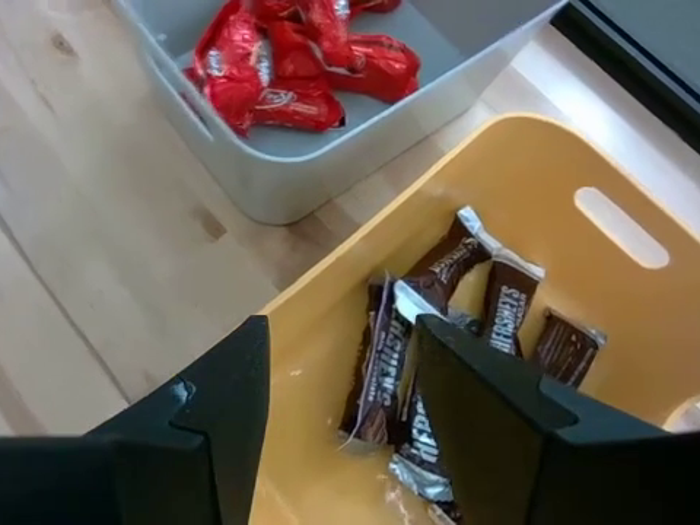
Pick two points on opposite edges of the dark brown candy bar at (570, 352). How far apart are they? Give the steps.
Actual span: about 2.8 cm
Edge pixels: (539, 338), (592, 362)
Span in the image = sqrt((592 - 539)^2 + (362 - 338)^2) = 58 px
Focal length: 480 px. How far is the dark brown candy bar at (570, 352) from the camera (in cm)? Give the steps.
Depth = focal length * actual span / span in the image = 480 * 2.8 / 58 = 23.2 cm
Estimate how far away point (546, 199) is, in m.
0.224
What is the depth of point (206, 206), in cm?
25.3
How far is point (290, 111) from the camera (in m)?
0.256
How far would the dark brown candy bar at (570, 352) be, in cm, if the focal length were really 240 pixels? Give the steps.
Depth = focal length * actual span / span in the image = 240 * 2.8 / 58 = 11.6 cm
